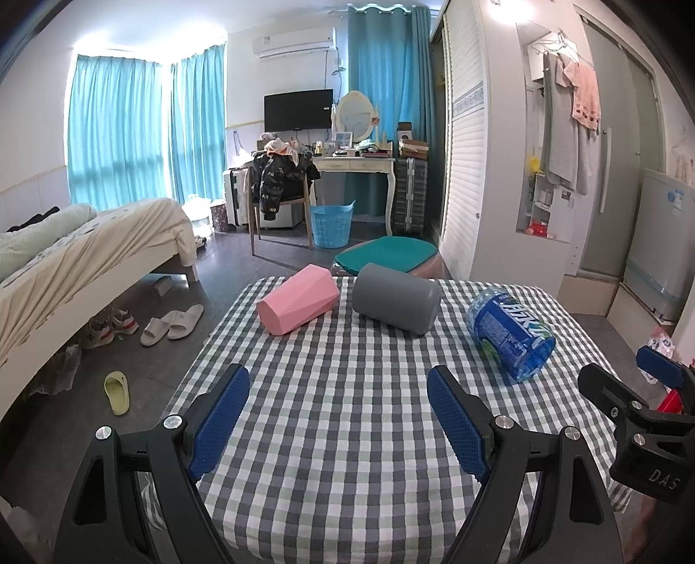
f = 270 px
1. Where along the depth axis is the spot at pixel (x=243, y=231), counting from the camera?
approximately 2.55 m
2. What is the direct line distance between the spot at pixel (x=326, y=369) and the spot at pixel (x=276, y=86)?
approximately 3.03 m
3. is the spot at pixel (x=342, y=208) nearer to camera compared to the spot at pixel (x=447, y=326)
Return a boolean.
false
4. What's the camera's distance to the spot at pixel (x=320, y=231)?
approximately 2.02 m
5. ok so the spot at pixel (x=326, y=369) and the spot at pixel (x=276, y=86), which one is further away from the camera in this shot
the spot at pixel (x=276, y=86)
